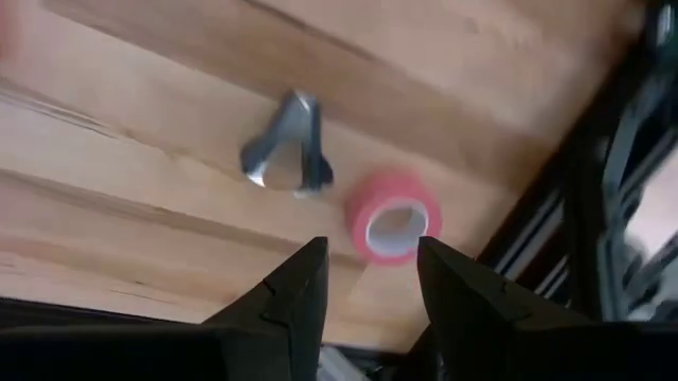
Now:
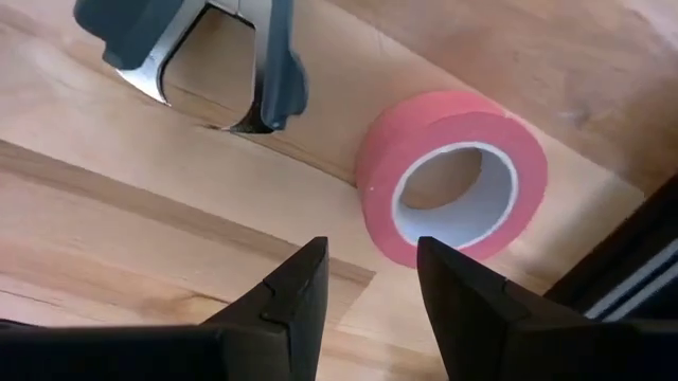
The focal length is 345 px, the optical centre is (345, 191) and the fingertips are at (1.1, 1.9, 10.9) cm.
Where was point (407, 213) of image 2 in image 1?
[373, 236]
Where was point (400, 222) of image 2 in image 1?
[370, 242]
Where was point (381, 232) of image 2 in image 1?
[360, 246]
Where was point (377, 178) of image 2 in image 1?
[359, 217]
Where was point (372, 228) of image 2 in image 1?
[355, 243]
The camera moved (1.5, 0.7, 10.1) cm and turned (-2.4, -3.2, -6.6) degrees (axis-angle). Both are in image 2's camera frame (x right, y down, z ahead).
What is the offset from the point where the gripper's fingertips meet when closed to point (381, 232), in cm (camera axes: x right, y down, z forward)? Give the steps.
Match in image 1: (360, 246)
Lens distortion: small
Without the rotation = (360, 246) rotated by (2.4, 3.2, 6.6) degrees = (374, 234)
Shift in x = 374 − 381 = -7 px, too small to triangulate
Depth by eye ≈ 11.3 cm
Right of the camera = (x − centre x) × depth / focal length = (381 − 345) × 11.3 / 345 = 1.2 cm
Down from the camera = (y − centre y) × depth / focal length = (232 − 191) × 11.3 / 345 = 1.3 cm
Offset = (right, down, depth) − fingertips = (1.2, 1.3, 11.3) − (1.1, 1.9, 10.9) = (0.1, -0.6, 0.4) cm
Between the fingers? maybe
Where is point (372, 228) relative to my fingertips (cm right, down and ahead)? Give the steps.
Match in image 1: (355, 243)
Lens distortion: too large to triangulate
Depth by eye ≈ 11.2 cm
Right of the camera = (x − centre x) × depth / focal length = (372 − 345) × 11.2 / 345 = 0.9 cm
Down from the camera = (y − centre y) × depth / focal length = (228 − 191) × 11.2 / 345 = 1.2 cm
Offset = (right, down, depth) − fingertips = (0.9, 1.2, 11.2) − (1.1, 1.9, 10.9) = (-0.2, -0.7, 0.3) cm
Between the fingers? maybe
